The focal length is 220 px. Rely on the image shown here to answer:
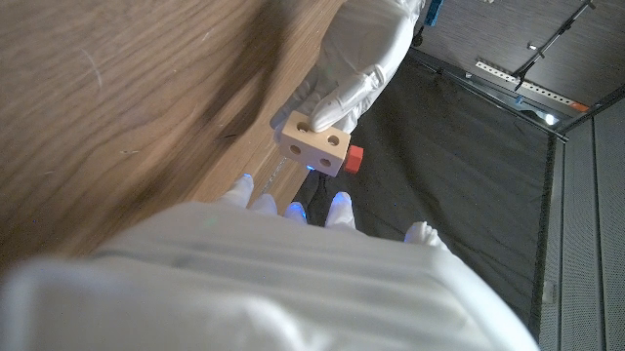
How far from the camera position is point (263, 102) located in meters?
0.30

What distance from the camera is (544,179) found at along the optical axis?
0.83 m

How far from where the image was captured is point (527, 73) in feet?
5.49

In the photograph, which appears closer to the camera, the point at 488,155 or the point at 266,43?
the point at 266,43

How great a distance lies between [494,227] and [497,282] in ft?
0.54

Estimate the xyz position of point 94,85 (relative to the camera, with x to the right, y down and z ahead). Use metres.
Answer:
(-0.134, -0.055, 0.131)

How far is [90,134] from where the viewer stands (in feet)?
0.46

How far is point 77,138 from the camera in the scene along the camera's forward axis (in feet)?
0.44

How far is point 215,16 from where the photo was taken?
0.18 m

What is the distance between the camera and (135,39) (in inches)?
5.51

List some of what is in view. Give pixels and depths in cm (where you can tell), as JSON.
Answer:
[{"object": "screw", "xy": [354, 155]}, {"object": "pale block", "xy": [312, 143], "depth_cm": 20.5}]

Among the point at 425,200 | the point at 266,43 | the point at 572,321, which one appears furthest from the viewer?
the point at 572,321

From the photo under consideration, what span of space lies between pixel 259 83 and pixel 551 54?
2264 millimetres

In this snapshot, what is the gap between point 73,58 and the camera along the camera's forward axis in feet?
0.39

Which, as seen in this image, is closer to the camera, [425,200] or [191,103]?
[191,103]

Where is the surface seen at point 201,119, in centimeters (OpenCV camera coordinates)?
(-11.5, -5.9, 21.7)

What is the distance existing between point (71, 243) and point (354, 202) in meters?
0.65

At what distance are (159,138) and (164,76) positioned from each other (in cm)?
4.8
